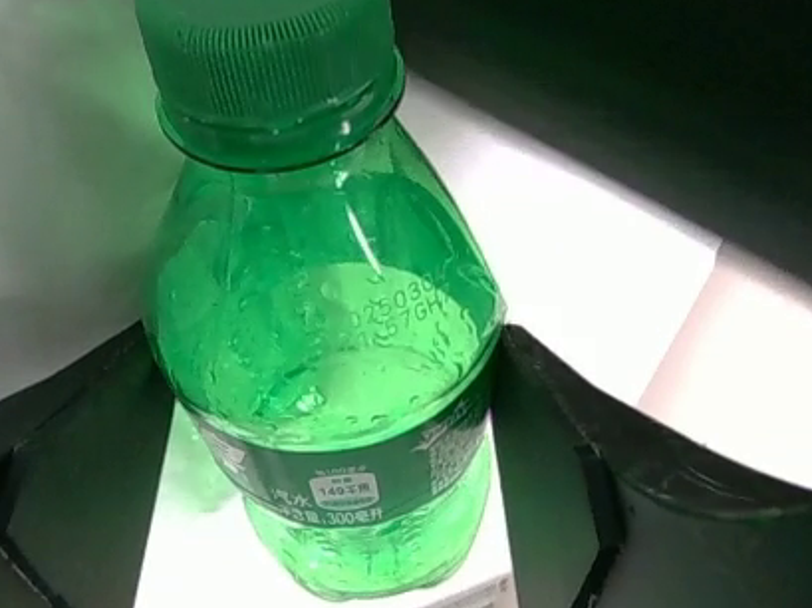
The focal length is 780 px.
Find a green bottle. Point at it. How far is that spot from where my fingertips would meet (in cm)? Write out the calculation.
Where the fingertips would meet: at (330, 337), depth ≈ 14.9 cm
Green bottle: at (326, 306), depth ≈ 10.7 cm
Ahead = object depth − fingertip depth = 10.7 − 14.9 = -4.2 cm
Right of the fingertips ≈ 0.1 cm
Down from the fingertips ≈ -0.9 cm
Straight-line distance = √(ahead² + right² + down²) = √((-4.2)² + 0.1² + (-0.9)²) = 4.3 cm
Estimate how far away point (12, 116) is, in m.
0.108
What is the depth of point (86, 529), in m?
0.101
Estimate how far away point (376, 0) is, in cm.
8.9
